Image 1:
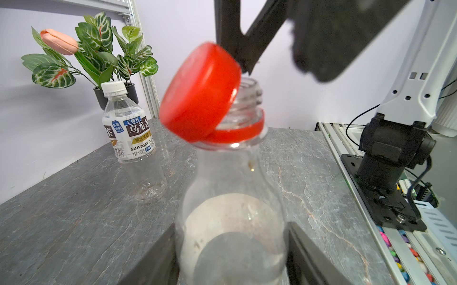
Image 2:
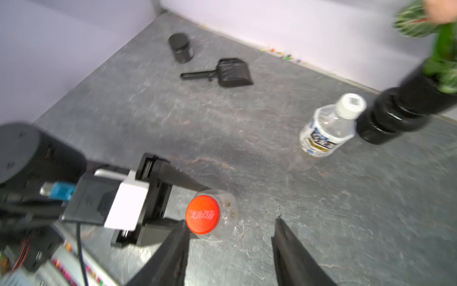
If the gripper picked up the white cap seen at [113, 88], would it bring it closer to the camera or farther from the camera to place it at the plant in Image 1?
farther
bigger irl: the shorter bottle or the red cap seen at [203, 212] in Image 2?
shorter bottle
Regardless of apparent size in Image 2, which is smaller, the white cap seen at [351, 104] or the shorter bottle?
white cap
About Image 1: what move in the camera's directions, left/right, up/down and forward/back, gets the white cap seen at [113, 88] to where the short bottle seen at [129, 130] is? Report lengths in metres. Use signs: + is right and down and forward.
+0.015, +0.056, +0.013
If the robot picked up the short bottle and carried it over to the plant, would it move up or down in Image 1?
up
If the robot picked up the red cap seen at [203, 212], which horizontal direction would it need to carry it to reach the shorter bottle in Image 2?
right
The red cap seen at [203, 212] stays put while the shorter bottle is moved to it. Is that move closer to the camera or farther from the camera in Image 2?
closer
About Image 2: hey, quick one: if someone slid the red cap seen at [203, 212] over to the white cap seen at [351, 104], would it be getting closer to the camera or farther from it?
farther
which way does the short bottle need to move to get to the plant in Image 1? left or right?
left
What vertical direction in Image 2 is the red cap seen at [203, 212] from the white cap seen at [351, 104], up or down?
down
